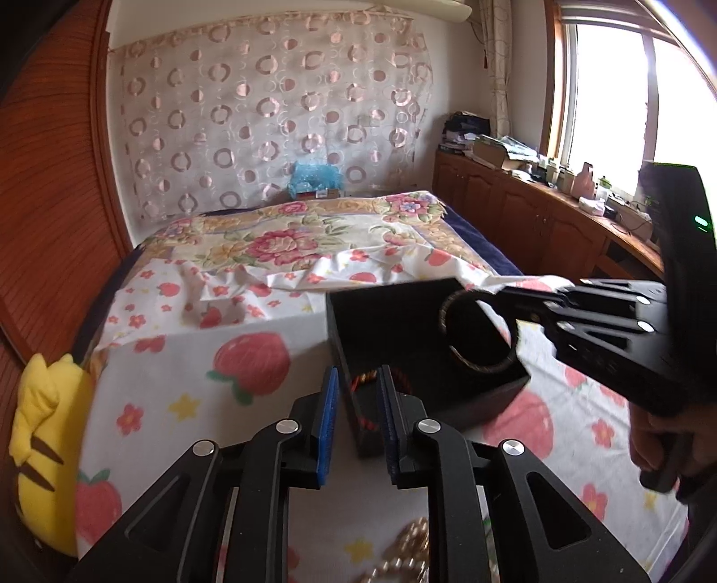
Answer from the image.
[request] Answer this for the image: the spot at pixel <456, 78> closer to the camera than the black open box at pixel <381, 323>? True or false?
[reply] false
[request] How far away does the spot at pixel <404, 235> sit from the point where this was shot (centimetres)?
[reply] That's 107.5 centimetres.
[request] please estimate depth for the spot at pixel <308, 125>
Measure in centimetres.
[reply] The camera is 159.6 centimetres from the spot at pixel <308, 125>.
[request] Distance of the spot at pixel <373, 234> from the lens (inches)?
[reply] Depth: 42.1 inches.
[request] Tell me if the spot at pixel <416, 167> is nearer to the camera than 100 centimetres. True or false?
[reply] false
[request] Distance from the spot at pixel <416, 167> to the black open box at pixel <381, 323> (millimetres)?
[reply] Around 2081 millimetres.
